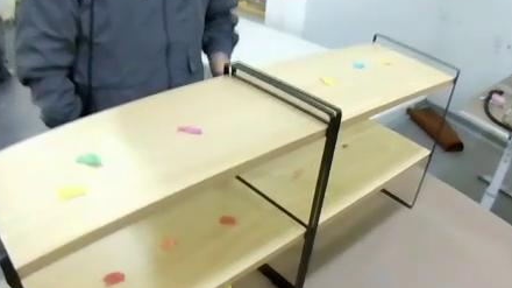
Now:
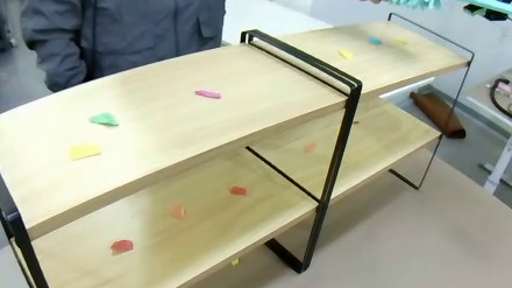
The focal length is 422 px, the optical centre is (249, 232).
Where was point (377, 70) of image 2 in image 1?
[359, 95]
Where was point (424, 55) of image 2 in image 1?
[408, 75]
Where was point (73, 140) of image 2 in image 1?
[61, 180]
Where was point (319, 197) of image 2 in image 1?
[307, 223]
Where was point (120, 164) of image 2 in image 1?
[105, 203]
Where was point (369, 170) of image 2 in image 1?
[359, 192]
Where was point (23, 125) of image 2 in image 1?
[14, 165]
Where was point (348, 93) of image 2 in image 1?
[328, 121]
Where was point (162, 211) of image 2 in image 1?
[153, 243]
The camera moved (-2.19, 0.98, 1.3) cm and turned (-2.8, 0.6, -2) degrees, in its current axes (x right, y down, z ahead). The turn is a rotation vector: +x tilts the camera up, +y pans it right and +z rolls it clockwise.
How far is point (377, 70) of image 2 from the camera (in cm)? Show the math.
In image 1: (359, 95)
Lens distortion: too large to triangulate
Estimated depth ≈ 57.4 cm
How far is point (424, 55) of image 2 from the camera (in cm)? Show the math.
In image 1: (408, 75)
Lens distortion: too large to triangulate
Estimated depth ≈ 66.3 cm
